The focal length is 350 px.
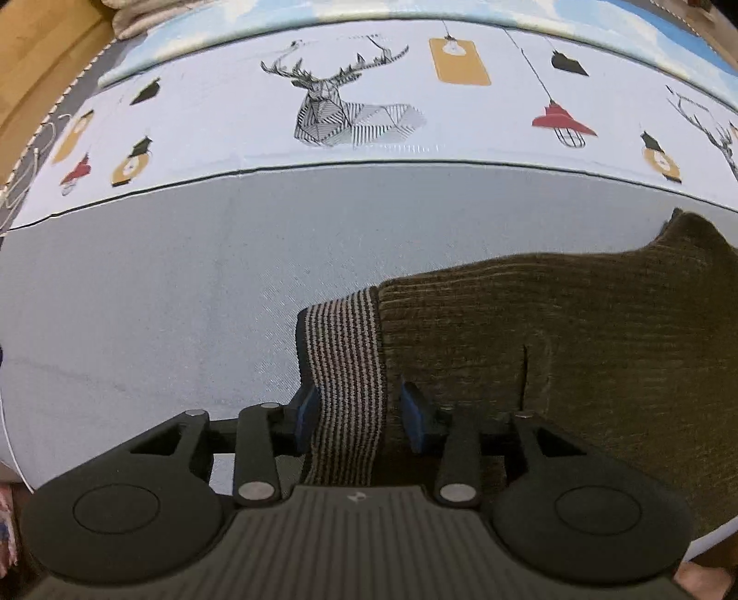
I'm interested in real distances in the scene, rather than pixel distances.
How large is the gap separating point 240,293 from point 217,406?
8.3 cm

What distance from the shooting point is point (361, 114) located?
29.4 centimetres

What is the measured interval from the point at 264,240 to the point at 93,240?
0.712ft

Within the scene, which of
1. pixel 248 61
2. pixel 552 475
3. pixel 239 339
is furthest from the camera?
pixel 248 61

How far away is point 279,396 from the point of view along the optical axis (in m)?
0.21

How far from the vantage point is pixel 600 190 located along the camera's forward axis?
24.1cm

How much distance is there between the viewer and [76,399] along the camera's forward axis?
224 mm

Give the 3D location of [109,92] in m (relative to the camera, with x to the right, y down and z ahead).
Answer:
(-0.470, -0.407, 0.419)

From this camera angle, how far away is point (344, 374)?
162 mm

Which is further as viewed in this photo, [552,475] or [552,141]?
[552,141]

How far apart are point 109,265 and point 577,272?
0.39 meters

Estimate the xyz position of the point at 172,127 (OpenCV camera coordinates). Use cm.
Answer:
(-22.6, -21.9, 32.9)

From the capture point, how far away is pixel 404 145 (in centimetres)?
27.3

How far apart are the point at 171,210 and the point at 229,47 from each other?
33.7cm

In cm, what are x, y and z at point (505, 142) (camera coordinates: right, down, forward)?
(13.3, -15.1, 26.6)

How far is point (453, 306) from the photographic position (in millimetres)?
169

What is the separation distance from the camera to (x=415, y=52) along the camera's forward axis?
0.33 meters

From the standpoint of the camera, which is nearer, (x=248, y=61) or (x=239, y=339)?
(x=239, y=339)

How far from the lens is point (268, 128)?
0.988 feet

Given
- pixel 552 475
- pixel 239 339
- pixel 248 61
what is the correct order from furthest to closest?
1. pixel 248 61
2. pixel 239 339
3. pixel 552 475

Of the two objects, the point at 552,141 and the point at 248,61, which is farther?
the point at 248,61

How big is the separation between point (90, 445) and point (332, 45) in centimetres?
52.1

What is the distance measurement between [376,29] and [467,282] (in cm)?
42.2
